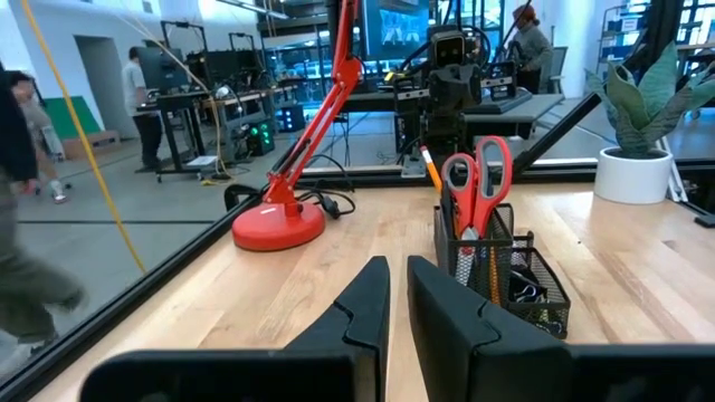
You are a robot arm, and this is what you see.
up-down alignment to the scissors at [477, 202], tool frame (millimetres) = down by 61
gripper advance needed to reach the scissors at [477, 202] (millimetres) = 232
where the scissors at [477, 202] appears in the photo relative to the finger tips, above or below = above
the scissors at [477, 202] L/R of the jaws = right
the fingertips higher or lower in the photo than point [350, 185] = lower
